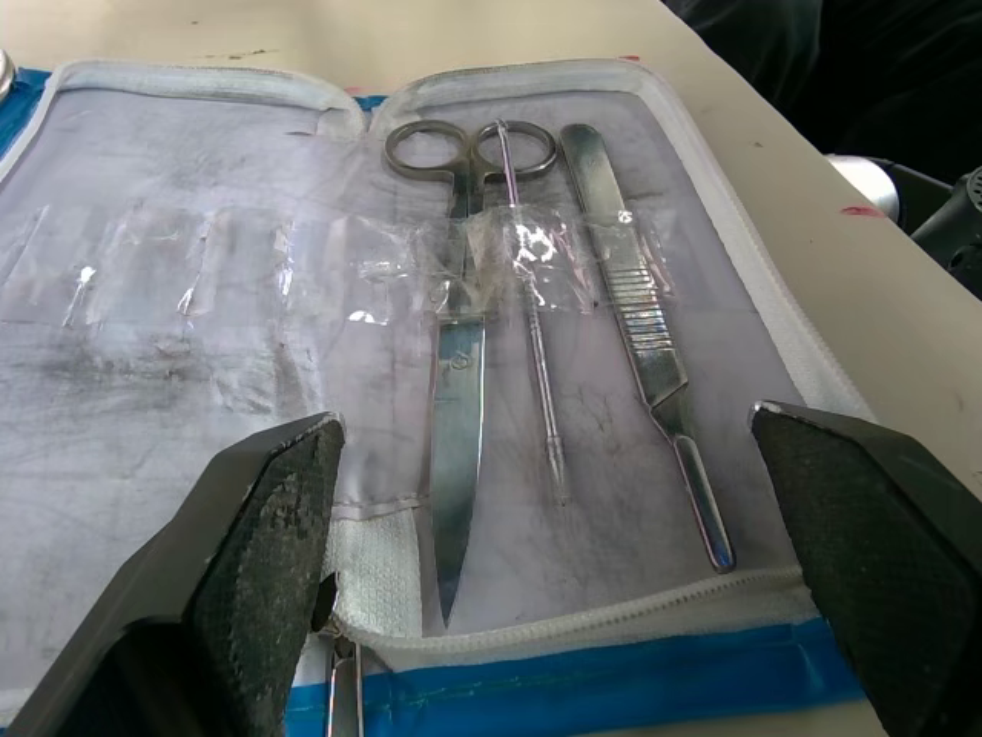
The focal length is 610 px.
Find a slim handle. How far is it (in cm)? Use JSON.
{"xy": [697, 482], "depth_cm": 9.7}
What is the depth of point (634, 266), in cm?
12.8
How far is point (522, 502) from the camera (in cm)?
9.7
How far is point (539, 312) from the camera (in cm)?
12.0
